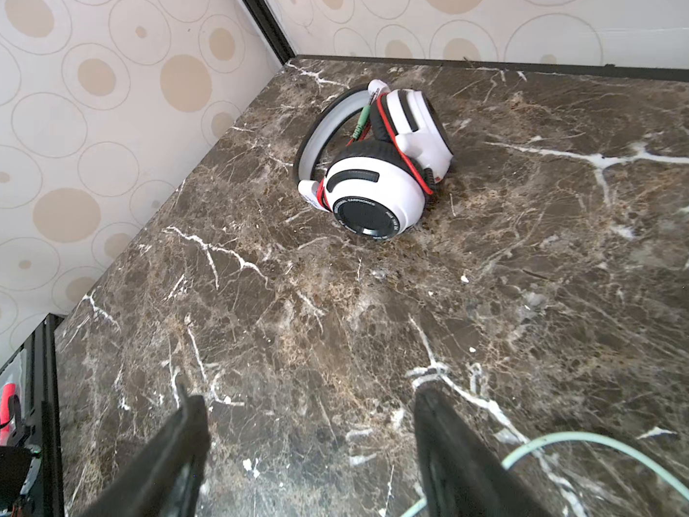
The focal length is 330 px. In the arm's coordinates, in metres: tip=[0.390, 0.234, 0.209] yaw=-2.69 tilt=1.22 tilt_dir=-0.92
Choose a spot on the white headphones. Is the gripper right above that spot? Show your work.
White headphones: pixel (380, 181)
Going straight down, the gripper lands at: (447, 470)
Gap right in the picture ~ 0.011 m (measured in the arm's xy plane; from this camera angle, the point appears left of the landing spot)
Gap up in the picture ~ 0.183 m
Picture right, in the arm's axes = (cos(yaw), sin(yaw)) = (cos(-2.69), sin(-2.69)) = (-0.900, -0.436)
Picture up, in the arm's axes = (-sin(yaw), cos(yaw)) = (0.436, -0.900)
Move = gap right * picture right + gap up * picture up = 0.011 * (-0.900, -0.436) + 0.183 * (0.436, -0.900) = (0.070, -0.169) m
Target = tip + move = (0.390, 0.234) + (0.070, -0.169) = (0.460, 0.065) m
Length of the move = sqrt(0.070**2 + (-0.169)**2) = 0.183 m
Lined up (within 0.02 m)? 0.183 >= 0.02, so no
